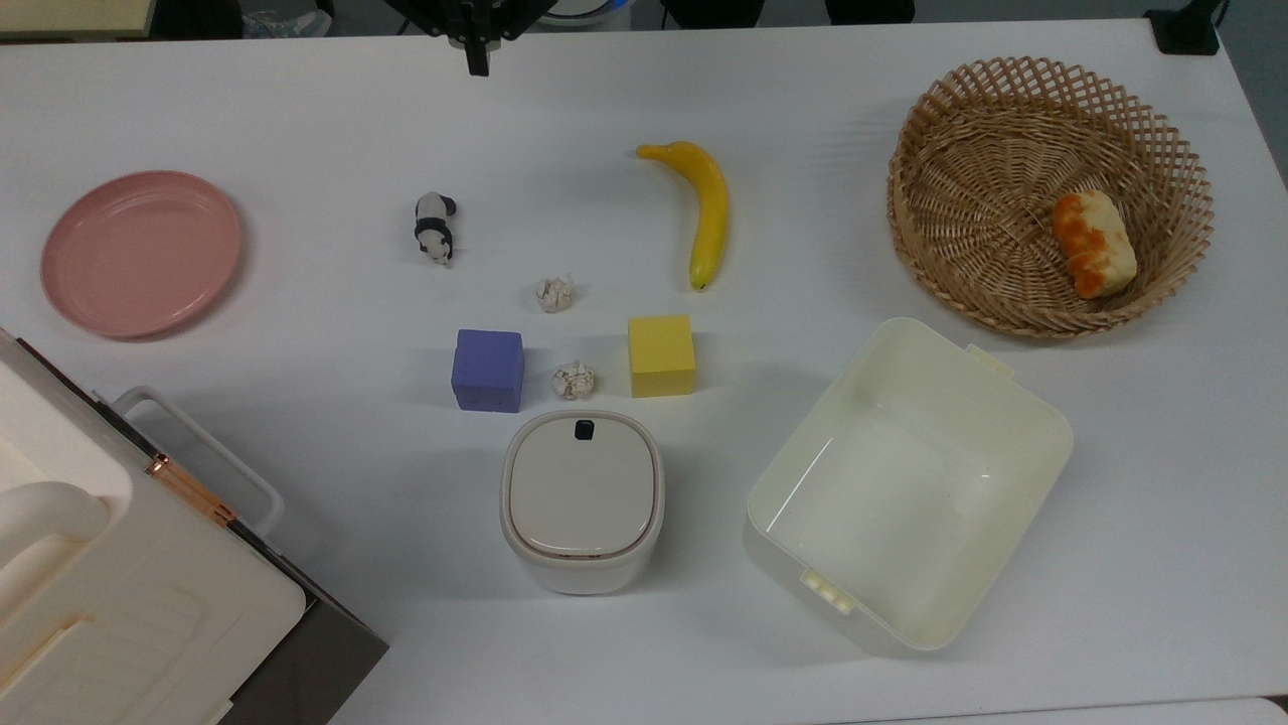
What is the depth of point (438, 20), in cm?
63.6
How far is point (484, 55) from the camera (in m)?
0.667
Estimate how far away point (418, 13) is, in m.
0.626
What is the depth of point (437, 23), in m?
0.636
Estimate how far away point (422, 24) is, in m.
0.635
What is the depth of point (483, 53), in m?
0.664
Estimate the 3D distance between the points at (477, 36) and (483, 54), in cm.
2.0
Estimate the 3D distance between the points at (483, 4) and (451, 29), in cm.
4.1
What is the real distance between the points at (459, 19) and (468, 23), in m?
0.016
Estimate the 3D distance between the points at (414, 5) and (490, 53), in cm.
6.9
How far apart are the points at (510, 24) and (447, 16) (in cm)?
4.4
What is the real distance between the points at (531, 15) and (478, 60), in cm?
7.5
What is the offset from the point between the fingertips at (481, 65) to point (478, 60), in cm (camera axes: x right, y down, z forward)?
0.0, 0.0, -1.1
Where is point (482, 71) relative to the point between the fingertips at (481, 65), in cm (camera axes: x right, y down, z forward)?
0.3, 0.8, -1.0
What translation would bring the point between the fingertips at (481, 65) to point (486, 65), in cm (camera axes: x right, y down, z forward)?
0.7, 0.5, -1.6
